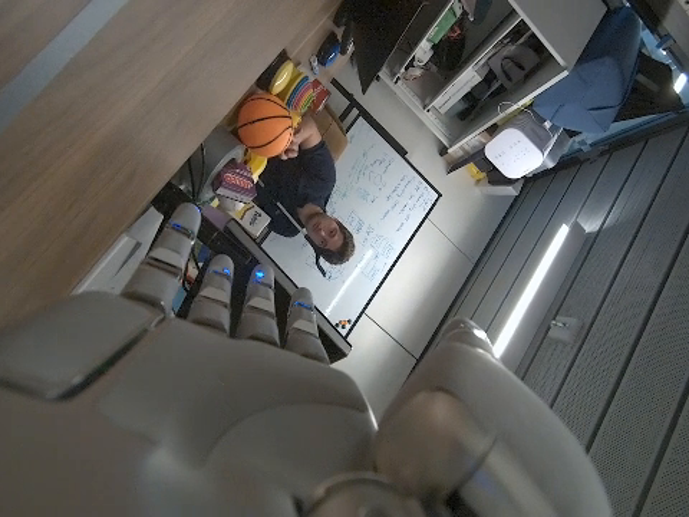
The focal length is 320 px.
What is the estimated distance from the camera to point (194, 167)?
558mm

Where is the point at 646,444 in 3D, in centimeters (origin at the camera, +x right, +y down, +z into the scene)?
(105.5, 60.5, 116.8)

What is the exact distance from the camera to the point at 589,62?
1.648 meters

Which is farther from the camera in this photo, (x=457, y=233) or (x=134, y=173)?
(x=457, y=233)

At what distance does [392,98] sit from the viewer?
96.51 inches

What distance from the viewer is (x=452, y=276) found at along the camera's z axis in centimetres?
260.2

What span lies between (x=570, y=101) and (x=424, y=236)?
3.702ft

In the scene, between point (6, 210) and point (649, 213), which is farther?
point (649, 213)

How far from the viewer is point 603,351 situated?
1.484 metres

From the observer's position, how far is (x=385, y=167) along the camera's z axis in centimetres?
216.7

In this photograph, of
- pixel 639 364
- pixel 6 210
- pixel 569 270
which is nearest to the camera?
pixel 6 210

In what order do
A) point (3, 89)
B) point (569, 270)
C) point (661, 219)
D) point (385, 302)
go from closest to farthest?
point (3, 89)
point (661, 219)
point (569, 270)
point (385, 302)

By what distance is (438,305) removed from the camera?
8.379 feet

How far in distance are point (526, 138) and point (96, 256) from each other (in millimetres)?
2140

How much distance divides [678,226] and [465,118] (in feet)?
4.450

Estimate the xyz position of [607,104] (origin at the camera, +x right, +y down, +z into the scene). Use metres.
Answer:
(1.349, -0.732, 1.741)

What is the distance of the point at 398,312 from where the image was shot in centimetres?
244.6

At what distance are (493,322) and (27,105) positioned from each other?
7.588 ft

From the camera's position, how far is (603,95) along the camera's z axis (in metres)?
1.720

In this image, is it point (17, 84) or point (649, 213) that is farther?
point (649, 213)

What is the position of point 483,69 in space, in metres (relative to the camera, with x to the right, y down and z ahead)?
(0.837, -1.063, 2.024)

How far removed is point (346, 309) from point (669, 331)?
1466 millimetres

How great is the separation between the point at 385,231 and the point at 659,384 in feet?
4.635
